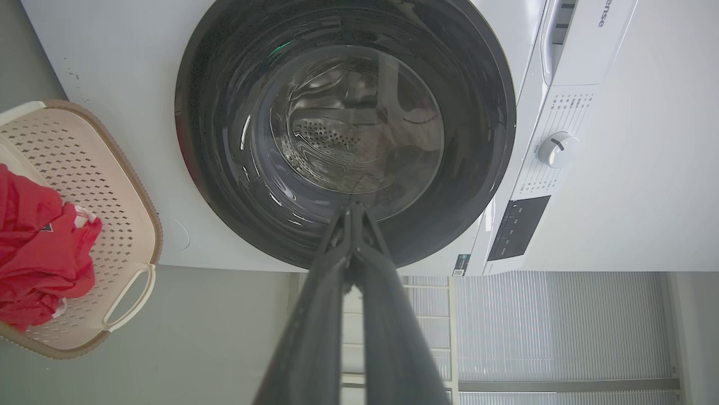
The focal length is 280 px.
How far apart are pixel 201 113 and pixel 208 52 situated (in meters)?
0.09

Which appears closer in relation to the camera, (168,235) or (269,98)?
(269,98)

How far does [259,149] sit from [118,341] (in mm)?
521

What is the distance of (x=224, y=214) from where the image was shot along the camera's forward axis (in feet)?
1.58

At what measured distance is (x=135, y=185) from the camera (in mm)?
440

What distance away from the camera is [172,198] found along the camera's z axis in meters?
0.52

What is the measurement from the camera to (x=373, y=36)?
35.6 cm

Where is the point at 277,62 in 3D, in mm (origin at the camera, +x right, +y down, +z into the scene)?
(-112, -188, 386)

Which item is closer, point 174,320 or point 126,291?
point 126,291

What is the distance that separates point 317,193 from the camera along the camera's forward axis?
1.862 ft

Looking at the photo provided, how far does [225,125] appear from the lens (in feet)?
1.36

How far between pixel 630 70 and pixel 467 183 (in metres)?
0.29

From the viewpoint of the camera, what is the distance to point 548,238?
595mm

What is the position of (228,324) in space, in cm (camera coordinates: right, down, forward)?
(-47.6, 47.5, 101.3)

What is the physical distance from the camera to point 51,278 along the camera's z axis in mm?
345

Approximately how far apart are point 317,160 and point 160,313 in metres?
0.58

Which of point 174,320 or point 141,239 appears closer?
point 141,239

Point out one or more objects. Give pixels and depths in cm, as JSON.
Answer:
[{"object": "door", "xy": [224, 185], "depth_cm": 46.0}]
